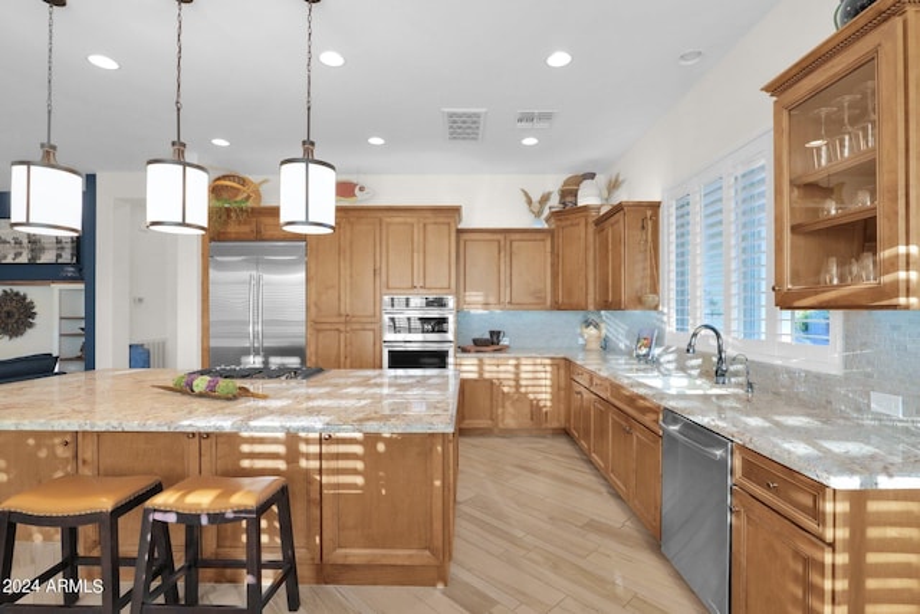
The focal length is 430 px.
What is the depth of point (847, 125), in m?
1.630
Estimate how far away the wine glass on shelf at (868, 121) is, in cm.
151.0
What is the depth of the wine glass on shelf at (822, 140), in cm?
174.4
